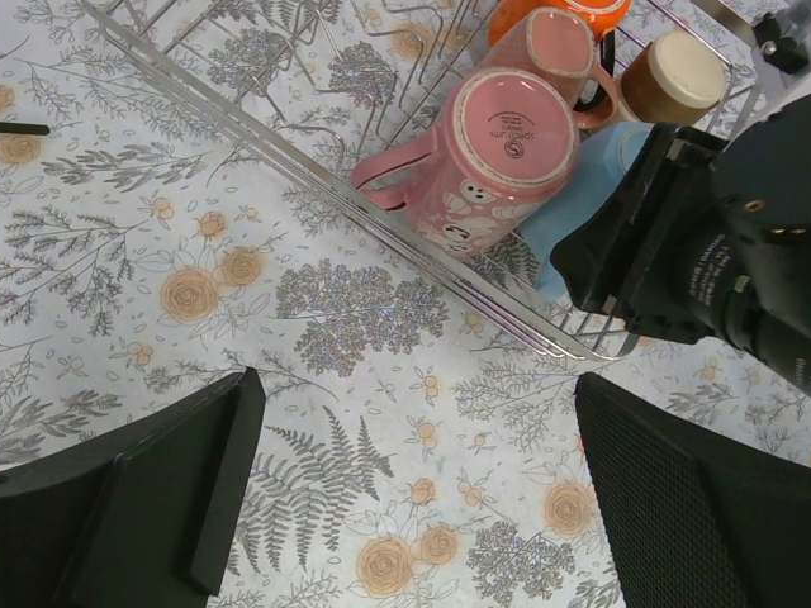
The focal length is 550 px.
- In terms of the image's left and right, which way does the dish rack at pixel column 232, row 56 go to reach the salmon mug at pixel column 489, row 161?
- Right.
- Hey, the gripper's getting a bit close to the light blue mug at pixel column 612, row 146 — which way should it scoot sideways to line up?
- Right.
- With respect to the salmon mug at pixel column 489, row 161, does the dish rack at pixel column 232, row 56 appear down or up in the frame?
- Up.
